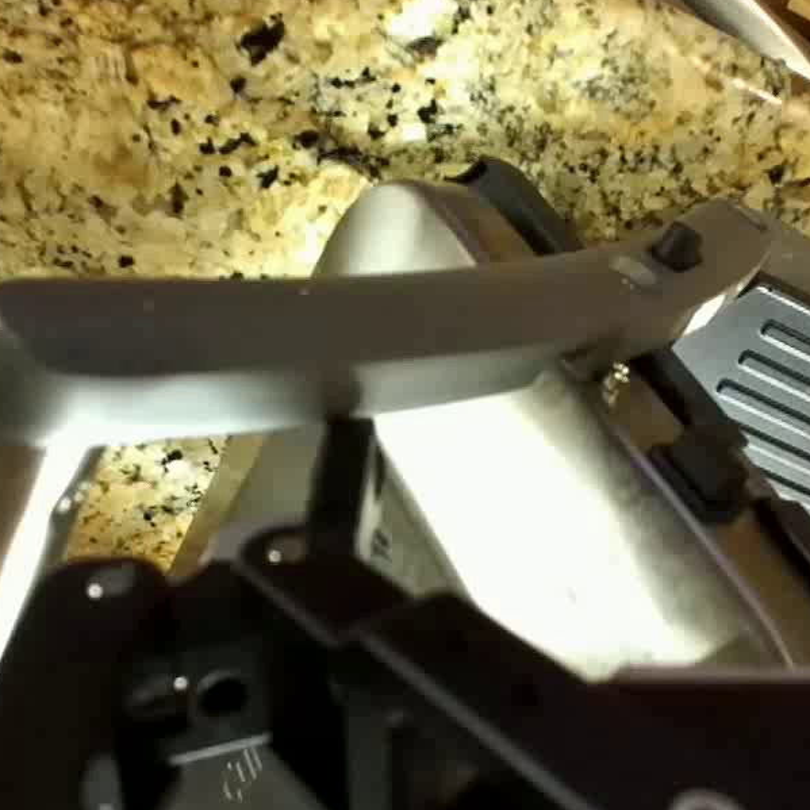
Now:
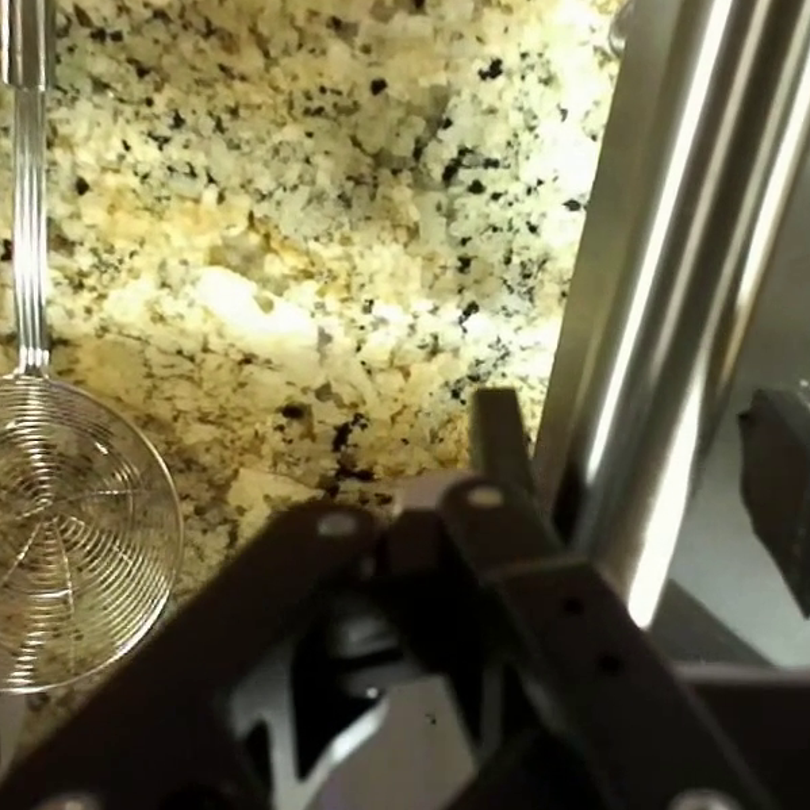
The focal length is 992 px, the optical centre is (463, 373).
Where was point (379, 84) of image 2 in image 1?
[127, 260]
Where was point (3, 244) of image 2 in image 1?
out of view
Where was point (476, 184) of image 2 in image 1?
hidden
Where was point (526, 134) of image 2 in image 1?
hidden
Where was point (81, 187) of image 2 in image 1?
out of view
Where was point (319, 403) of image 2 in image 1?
hidden
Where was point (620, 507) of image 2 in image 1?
moved
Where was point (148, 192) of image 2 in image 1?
out of view
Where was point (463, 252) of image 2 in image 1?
hidden
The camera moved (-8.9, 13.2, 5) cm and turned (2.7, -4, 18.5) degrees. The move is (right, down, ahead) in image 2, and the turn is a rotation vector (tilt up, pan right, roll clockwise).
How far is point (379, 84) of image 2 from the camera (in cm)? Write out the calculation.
In image 1: (127, 260)
Lens distortion: small
With the camera's turn undone = (127, 260) rotated by (-2.7, 4, -18.5) degrees = (191, 407)
Parallax in y = 407 − 84 = 323 px
Pixels from centre = 407 − 373 = 34 px
Depth = (focal length × move down − pixels from centre × move ahead) ÷ parallax = (992 × 13.2 − 34 × 5) ÷ 323 = (13094.4 − 170) ÷ 323 = 12924.4 ÷ 323 = 40.0 cm
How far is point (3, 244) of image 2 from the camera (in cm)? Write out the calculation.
In image 1: out of view, so can't triangulate
Depth ≈ 41.0 cm
